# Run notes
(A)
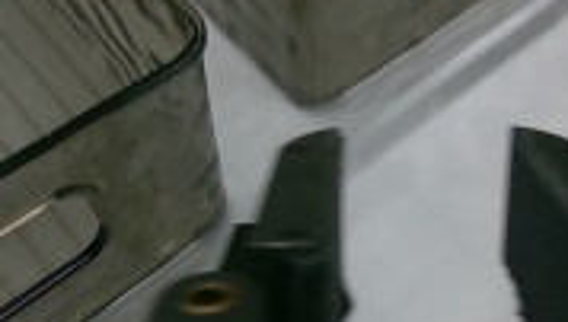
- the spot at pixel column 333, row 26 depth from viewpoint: 0.191 metres
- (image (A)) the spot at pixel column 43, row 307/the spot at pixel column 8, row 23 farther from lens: the spot at pixel column 8, row 23
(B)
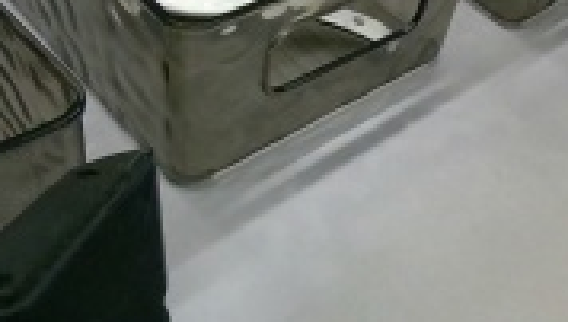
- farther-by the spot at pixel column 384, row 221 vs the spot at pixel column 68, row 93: 0.073 metres
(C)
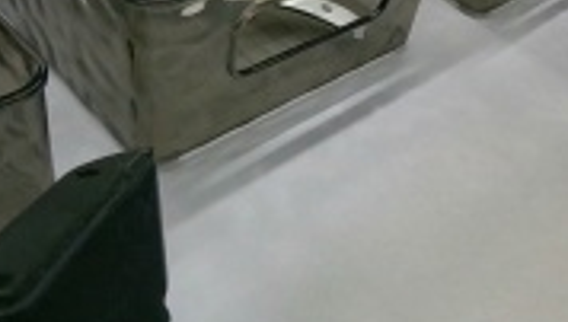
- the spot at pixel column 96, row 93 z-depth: 0.265 metres
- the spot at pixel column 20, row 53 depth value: 0.192 metres
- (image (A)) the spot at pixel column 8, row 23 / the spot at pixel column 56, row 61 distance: 0.024 metres
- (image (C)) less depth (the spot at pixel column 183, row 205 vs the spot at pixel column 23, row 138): the spot at pixel column 23, row 138
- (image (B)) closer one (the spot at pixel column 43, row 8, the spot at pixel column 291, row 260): the spot at pixel column 291, row 260
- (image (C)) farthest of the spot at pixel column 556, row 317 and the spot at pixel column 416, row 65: the spot at pixel column 416, row 65
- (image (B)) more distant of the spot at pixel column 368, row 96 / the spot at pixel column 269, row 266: the spot at pixel column 368, row 96
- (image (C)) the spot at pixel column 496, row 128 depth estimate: 0.304 metres
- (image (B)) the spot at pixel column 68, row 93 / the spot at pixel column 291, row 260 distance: 0.098 metres
